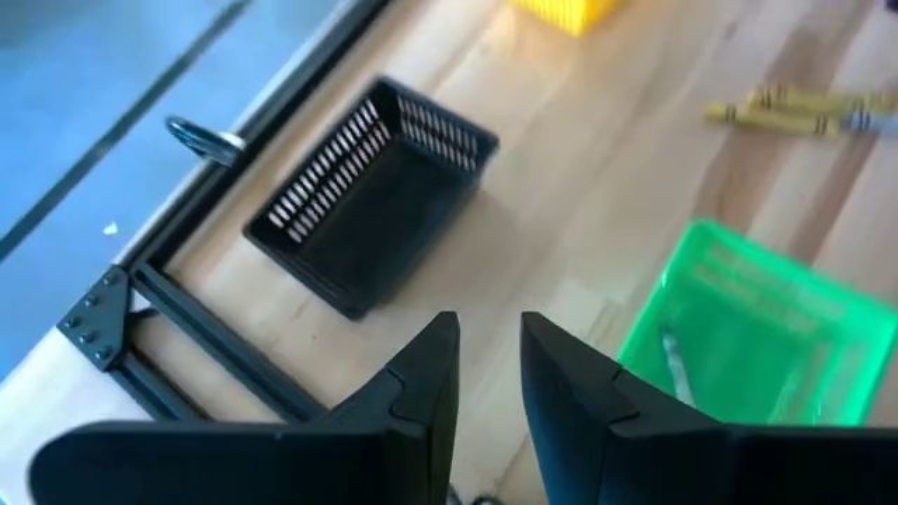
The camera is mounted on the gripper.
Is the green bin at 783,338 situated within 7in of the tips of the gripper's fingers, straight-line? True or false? false
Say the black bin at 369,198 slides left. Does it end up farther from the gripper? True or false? true
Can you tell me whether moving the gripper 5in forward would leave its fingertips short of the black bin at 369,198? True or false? true
